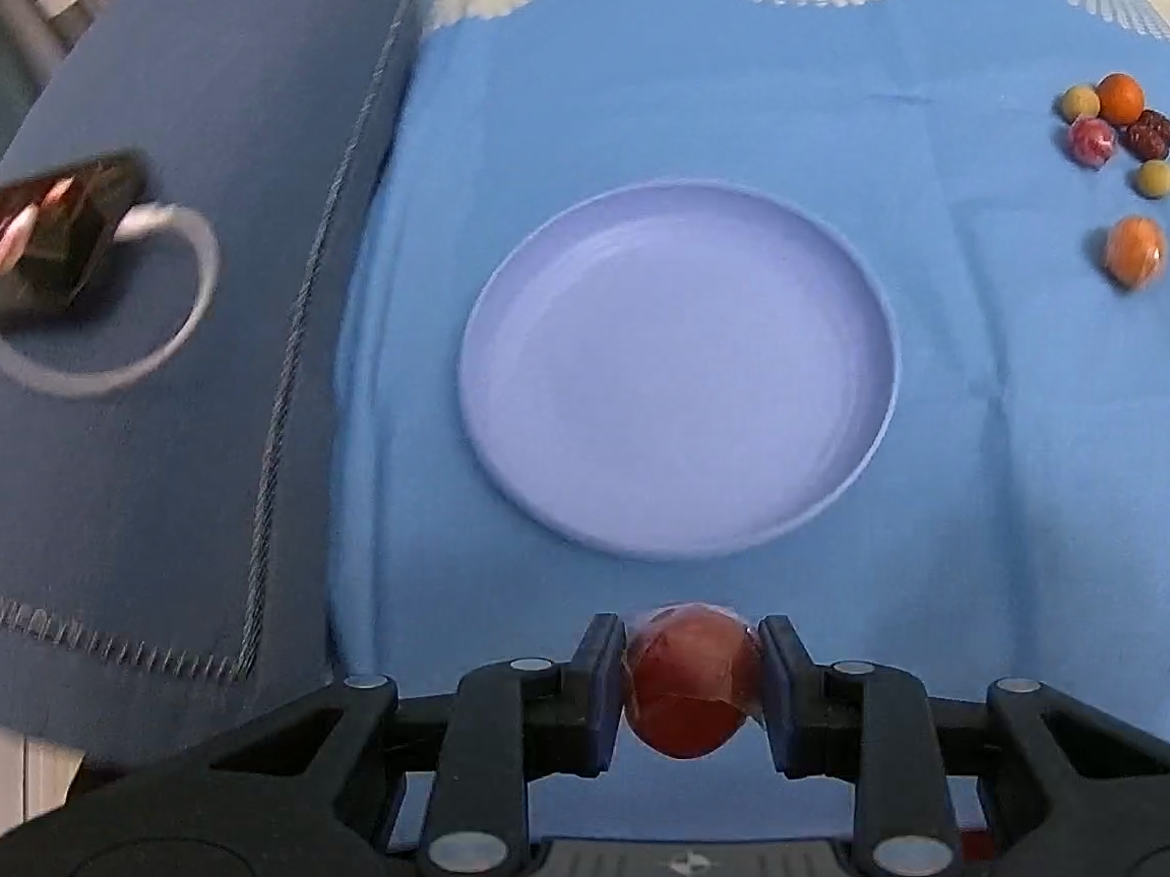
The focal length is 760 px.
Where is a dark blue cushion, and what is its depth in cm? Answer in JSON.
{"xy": [208, 126], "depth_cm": 27.3}
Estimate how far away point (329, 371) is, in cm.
35.1
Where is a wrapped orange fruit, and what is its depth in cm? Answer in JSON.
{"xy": [1135, 250], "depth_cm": 35.8}
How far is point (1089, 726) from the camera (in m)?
0.083
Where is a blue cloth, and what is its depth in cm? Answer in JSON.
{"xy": [973, 401], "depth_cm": 35.0}
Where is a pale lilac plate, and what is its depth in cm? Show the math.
Location: (513, 338)
Edge pixels: (456, 370), (901, 370)
Size in the image = 901 - 456 = 445 px
True size: about 20.4 cm
Depth = focal length * true size / size in the image = 760 * 20.4 / 445 = 34.8 cm
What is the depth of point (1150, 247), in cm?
35.4
